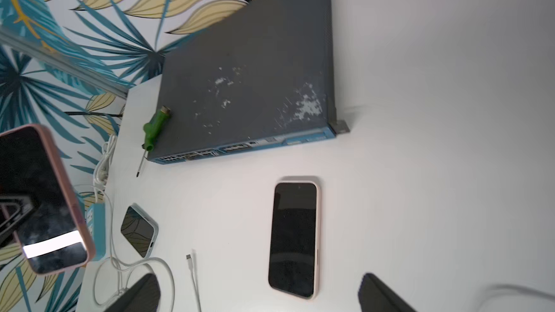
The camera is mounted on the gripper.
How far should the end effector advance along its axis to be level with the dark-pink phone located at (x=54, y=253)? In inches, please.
3.4

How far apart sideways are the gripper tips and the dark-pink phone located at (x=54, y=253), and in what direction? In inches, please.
7.9 left

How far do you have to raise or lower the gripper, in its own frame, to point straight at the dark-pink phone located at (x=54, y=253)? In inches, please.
3.2 down

